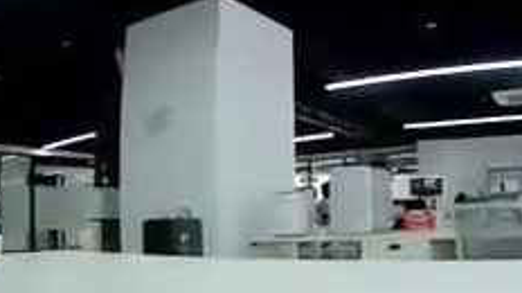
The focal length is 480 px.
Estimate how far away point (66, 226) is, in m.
5.64
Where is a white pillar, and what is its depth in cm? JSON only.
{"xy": [205, 140], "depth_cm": 329.2}
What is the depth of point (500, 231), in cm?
212.0
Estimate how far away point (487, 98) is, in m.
5.29
